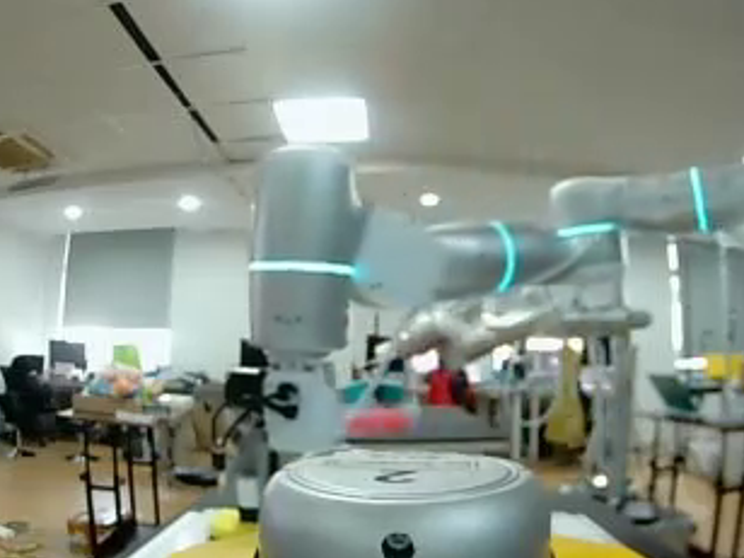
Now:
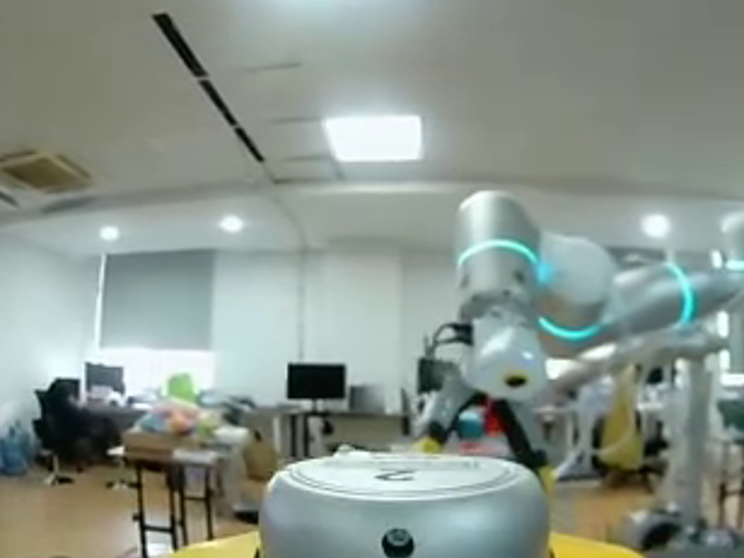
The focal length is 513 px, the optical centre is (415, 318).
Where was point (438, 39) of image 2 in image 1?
[377, 25]
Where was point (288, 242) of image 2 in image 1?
[243, 221]
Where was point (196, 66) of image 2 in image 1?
[151, 52]
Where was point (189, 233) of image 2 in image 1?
[149, 212]
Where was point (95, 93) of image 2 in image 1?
[57, 76]
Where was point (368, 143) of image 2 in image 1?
[316, 124]
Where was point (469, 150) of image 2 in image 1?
[415, 133]
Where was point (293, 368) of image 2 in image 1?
[245, 344]
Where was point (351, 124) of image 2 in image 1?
[299, 106]
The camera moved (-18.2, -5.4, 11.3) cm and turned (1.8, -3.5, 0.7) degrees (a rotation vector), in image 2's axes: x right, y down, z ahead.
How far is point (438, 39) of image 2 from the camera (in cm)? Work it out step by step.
Same point in image 1: (377, 25)
Lens distortion: too large to triangulate
Depth by eye: about 223.1 cm
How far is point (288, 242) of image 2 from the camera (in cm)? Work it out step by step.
Same point in image 1: (243, 221)
Lens distortion: too large to triangulate
Depth by eye: about 491.9 cm
